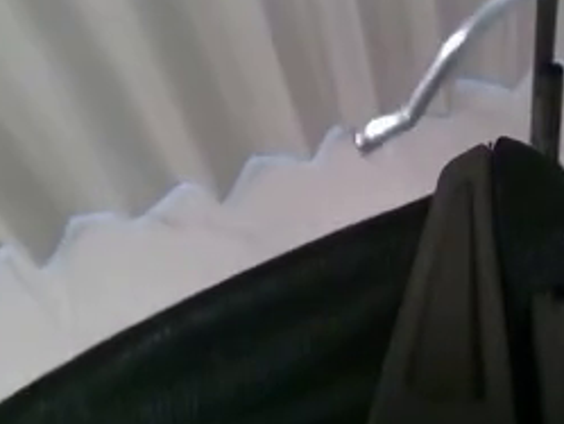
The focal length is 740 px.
distance from camera to the spot at (21,207) (metres)?
1.67 metres.
distance from camera to the spot at (297,41) (metres)?
1.55 metres.
distance from camera to the spot at (10,200) (metres)?
1.64 metres.
distance from camera to the spot at (490,57) (metres)?
1.70 metres.
distance from camera to the spot at (173,7) (metres)?
1.45 metres.
